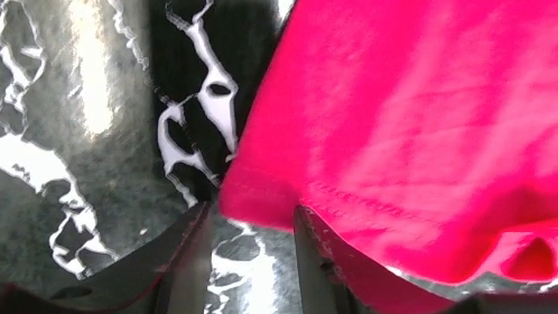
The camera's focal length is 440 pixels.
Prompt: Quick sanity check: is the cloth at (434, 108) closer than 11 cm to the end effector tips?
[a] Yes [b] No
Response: a

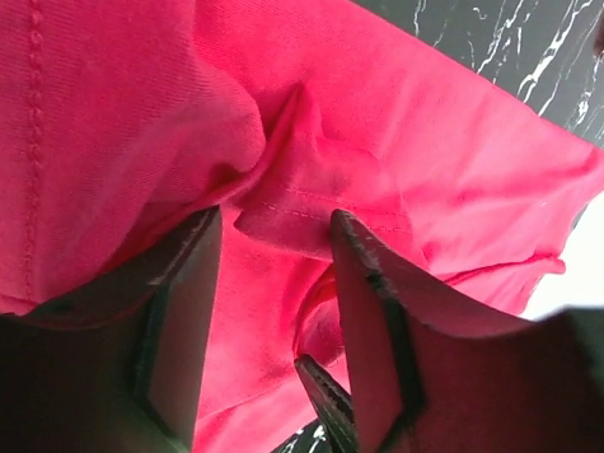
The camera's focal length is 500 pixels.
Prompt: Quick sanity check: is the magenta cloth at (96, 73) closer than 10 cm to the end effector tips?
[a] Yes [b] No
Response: a

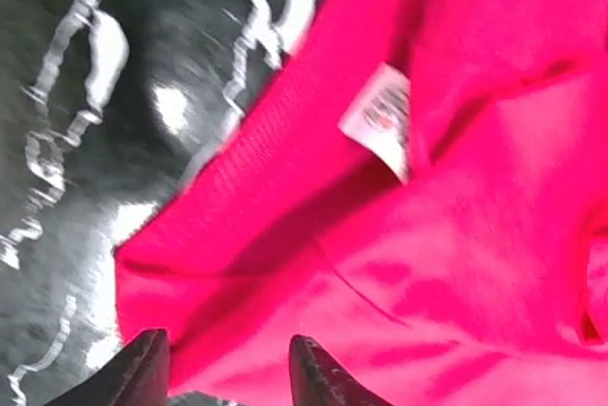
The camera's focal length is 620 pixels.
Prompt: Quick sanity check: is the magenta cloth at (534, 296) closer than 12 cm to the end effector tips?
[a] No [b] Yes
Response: a

